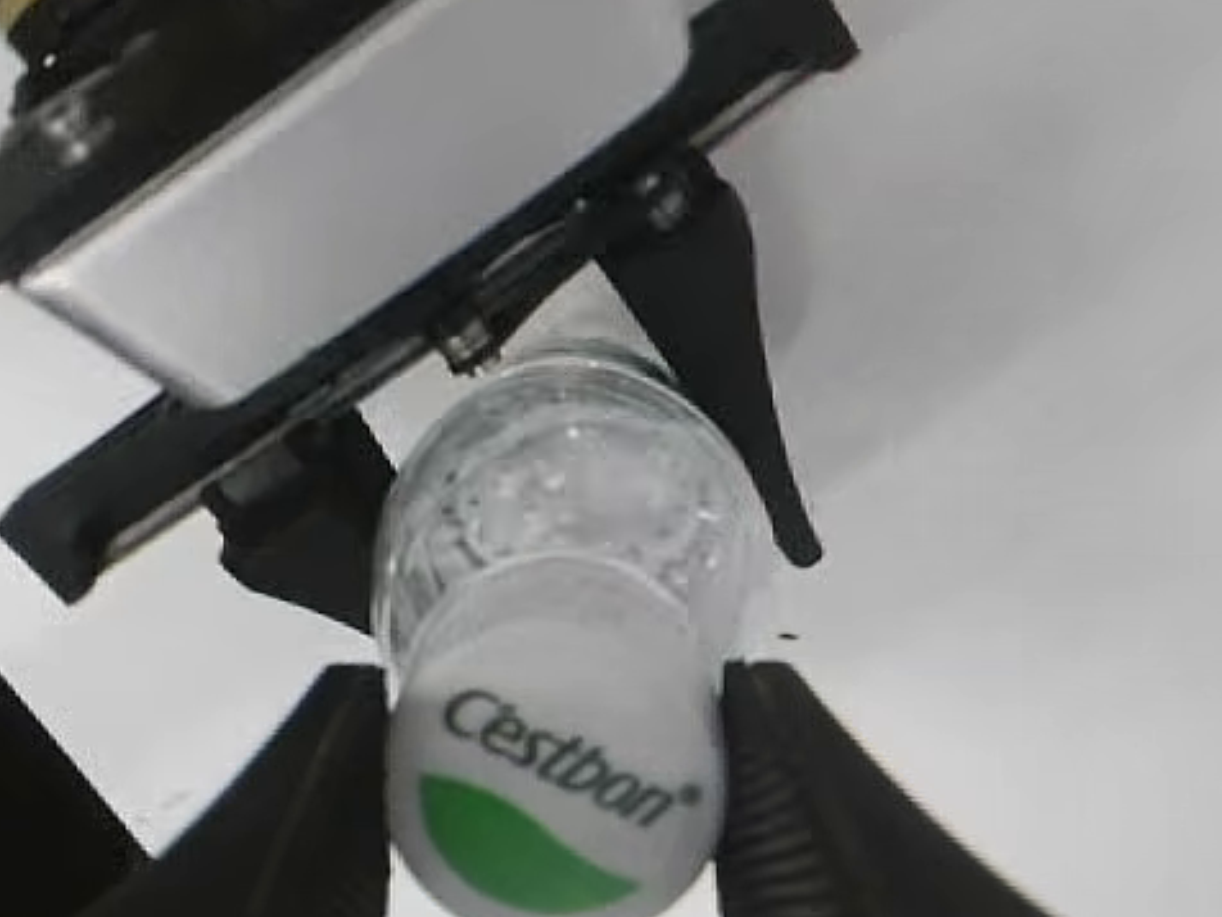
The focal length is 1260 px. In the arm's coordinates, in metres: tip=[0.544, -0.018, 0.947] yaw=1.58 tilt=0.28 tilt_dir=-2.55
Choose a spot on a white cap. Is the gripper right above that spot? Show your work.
White cap: pixel (558, 787)
Going straight down, the gripper lands at: (559, 759)
Error right in the picture: about 0.001 m
Error up in the picture: about 0.002 m
Picture right, in the arm's axes = (cos(yaw), sin(yaw)) = (cos(1.58), sin(1.58)) = (-0.009, 1.000)
Picture up, in the arm's axes = (-sin(yaw), cos(yaw)) = (-1.000, -0.009)
Move = error right * picture right + error up * picture up = 0.001 * (-0.009, 1.000) + 0.002 * (-1.000, -0.009) = (-0.002, 0.001) m
Target = tip + move = (0.544, -0.018) + (-0.002, 0.001) = (0.542, -0.017) m
Distance to move = sqrt((-0.002)^2 + 0.001^2) = 0.002 m
Lined up (within 0.02 m)? 0.002 < 0.02, so yes
